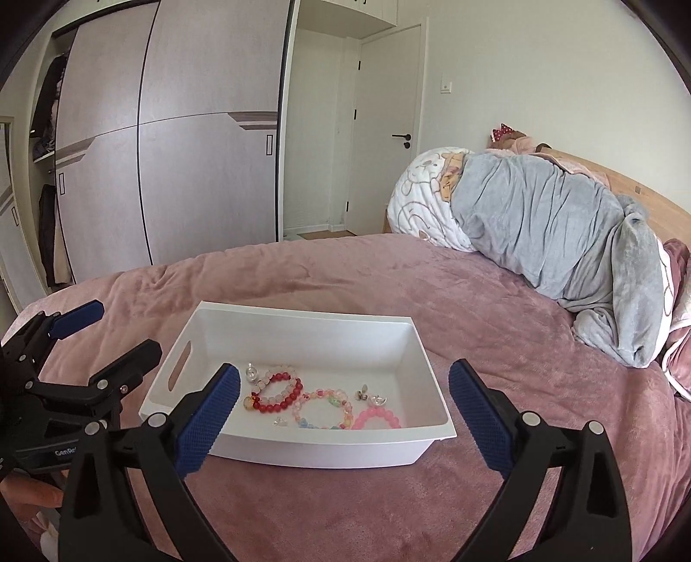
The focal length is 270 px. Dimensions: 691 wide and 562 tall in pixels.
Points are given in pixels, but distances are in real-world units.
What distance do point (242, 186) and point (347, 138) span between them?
50.99 inches

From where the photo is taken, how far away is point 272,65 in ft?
3.95

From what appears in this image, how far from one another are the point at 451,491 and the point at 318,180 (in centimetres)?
253.1

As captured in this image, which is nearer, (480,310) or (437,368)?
(437,368)

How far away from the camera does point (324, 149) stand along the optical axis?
2.25m

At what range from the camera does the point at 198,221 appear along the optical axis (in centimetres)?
146.8

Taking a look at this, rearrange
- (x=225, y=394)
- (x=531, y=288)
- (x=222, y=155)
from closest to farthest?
(x=225, y=394), (x=531, y=288), (x=222, y=155)

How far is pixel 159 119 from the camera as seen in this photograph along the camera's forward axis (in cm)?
102.5

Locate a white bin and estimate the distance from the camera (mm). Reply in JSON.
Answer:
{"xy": [302, 450], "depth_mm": 200}

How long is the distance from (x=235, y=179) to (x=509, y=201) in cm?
151.2

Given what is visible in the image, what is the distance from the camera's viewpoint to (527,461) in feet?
0.15

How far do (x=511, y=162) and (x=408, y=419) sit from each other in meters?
0.86

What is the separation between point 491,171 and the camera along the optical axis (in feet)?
2.38

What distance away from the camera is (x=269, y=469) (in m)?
0.23

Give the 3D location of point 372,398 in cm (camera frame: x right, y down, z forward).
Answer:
(3.7, 15.1, 33.8)

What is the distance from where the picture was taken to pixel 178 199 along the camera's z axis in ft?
4.38

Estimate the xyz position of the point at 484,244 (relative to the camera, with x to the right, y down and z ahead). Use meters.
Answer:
(0.456, -0.142, 0.776)

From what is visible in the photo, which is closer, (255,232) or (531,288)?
(531,288)
